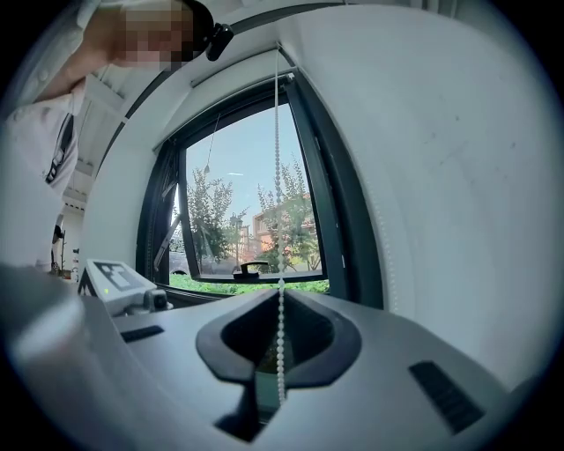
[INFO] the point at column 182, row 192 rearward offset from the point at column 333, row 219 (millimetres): 370
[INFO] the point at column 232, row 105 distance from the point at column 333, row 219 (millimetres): 630
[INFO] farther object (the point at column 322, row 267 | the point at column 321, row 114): point at column 322, row 267
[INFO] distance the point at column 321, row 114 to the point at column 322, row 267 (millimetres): 461
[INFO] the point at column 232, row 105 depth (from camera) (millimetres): 447
